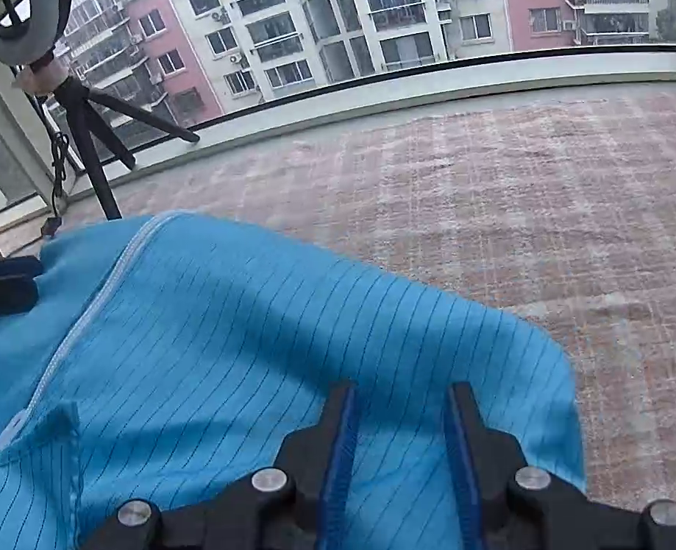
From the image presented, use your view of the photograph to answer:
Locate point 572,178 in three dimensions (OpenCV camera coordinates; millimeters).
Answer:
(168, -71, 293)

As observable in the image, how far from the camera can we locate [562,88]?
381 mm

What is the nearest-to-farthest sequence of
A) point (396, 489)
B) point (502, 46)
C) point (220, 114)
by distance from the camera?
point (396, 489), point (502, 46), point (220, 114)

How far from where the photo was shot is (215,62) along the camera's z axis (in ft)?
1.561

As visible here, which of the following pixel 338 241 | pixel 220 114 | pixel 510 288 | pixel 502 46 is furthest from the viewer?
pixel 220 114

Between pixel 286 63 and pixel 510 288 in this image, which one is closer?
pixel 510 288

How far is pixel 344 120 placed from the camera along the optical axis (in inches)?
17.87

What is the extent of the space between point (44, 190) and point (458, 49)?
0.607 meters

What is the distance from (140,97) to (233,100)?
134 millimetres

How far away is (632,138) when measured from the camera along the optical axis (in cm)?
30.3

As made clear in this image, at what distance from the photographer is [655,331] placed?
0.199 metres

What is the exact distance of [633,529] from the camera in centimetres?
6.0

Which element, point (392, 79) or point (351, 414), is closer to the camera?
point (351, 414)

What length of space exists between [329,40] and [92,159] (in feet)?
0.942

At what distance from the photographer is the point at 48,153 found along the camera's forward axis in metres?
0.572

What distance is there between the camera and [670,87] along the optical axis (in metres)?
0.332

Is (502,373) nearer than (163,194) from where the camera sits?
Yes

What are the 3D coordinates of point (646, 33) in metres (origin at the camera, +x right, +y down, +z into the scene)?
(0.320, -0.264, 0.353)

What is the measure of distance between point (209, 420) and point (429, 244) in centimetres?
20.3

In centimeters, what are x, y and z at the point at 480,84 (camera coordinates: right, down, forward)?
(13.4, -18.7, 40.1)

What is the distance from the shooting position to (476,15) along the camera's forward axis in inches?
15.26

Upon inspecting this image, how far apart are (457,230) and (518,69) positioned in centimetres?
22.9

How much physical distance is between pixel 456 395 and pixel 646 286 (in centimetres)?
18.6
